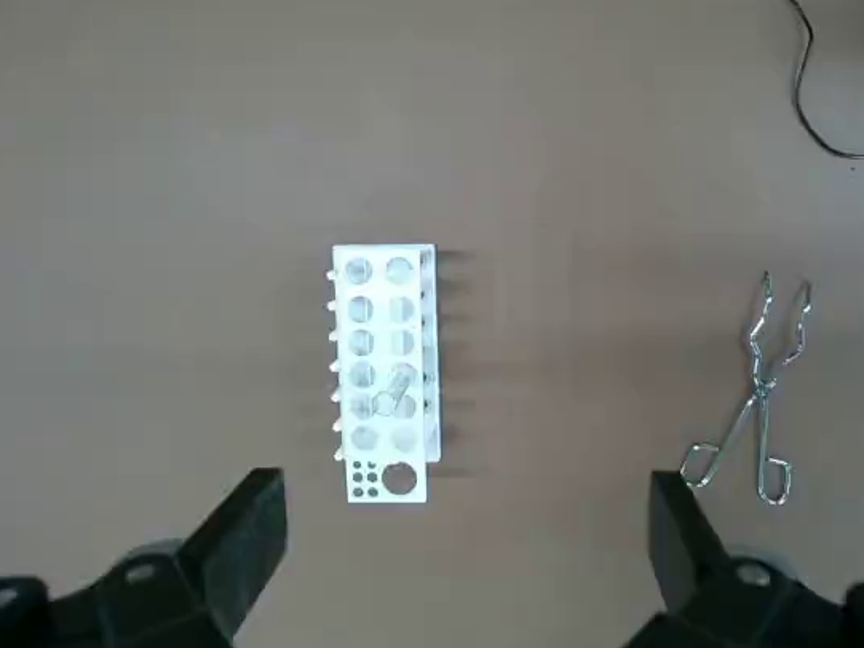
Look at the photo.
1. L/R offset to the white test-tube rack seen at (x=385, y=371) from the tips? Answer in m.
About 0.099 meters left.
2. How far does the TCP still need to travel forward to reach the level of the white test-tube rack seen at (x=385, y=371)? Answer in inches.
14.3 inches.
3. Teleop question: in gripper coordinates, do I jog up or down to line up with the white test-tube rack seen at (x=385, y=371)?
Move the gripper down.
